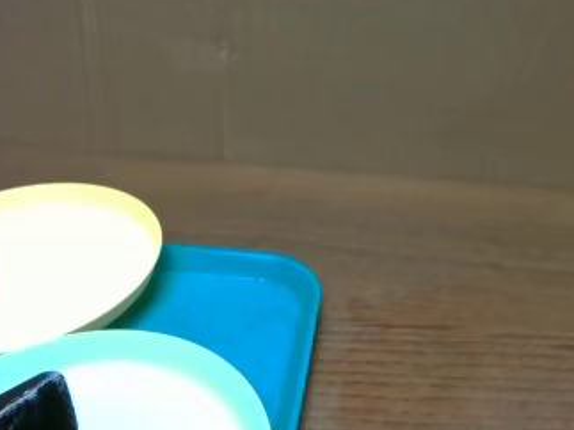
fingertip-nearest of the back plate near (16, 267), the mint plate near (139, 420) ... the mint plate
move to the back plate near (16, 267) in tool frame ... left by 9.5 inches / down by 5.9 inches / forward by 11.1 inches
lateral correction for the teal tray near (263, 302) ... left
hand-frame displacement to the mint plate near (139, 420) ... left by 4.4 inches / down by 6.6 inches / forward by 6.2 inches
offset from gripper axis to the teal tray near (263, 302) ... left by 2.4 inches / down by 6.7 inches
